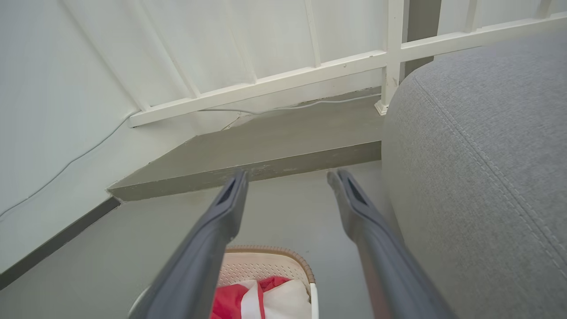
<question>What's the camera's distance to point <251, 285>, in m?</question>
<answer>0.396 metres</answer>
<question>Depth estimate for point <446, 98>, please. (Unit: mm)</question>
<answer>250 millimetres</answer>
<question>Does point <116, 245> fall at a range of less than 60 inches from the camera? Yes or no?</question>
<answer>yes</answer>
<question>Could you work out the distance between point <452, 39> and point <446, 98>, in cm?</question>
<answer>44.4 centimetres</answer>
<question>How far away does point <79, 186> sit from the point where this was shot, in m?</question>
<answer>0.687 metres</answer>
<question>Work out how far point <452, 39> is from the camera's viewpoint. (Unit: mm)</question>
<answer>538 millimetres</answer>
